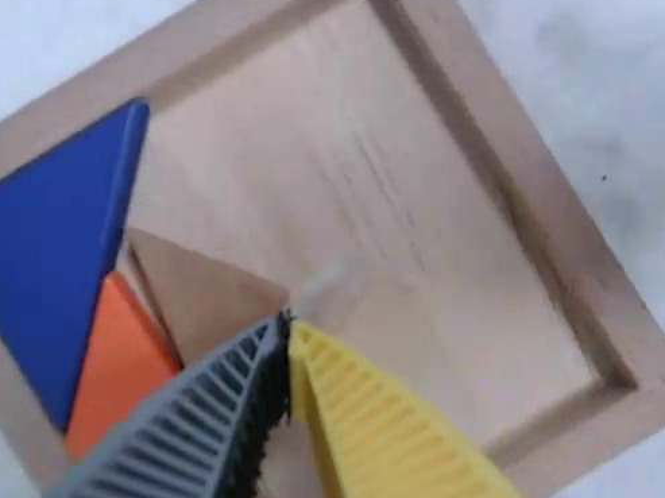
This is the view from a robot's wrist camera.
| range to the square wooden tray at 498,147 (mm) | 126 |
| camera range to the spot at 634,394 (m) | 0.13 |
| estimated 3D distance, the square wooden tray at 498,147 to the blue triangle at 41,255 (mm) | 98 |
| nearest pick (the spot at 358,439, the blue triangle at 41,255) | spot at 358,439 |
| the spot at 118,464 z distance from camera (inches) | 3 |
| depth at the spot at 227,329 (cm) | 13 |
